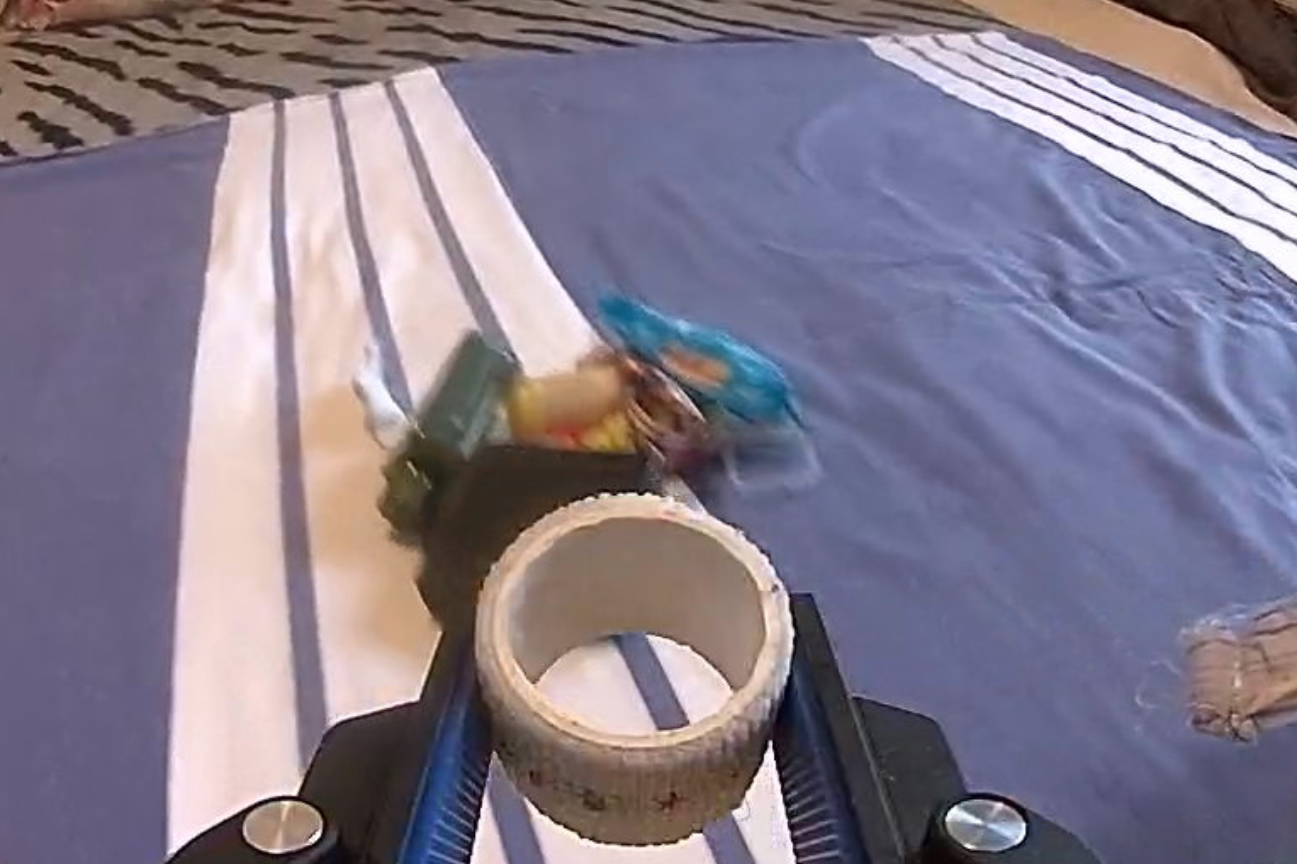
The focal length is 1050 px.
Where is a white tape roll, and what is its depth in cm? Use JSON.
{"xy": [593, 572], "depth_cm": 12.1}
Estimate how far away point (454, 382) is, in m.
0.403
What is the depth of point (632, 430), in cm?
39.7
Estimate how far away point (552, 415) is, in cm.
41.5
